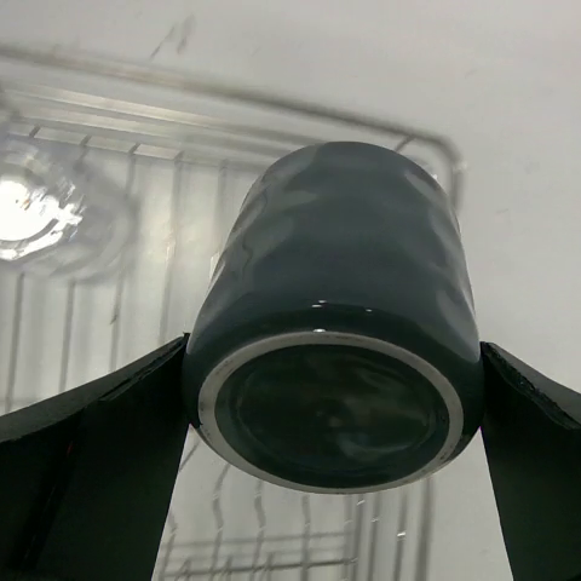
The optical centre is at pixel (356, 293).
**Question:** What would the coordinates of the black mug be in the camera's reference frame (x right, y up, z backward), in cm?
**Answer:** -0.6, -1.8, -11.4

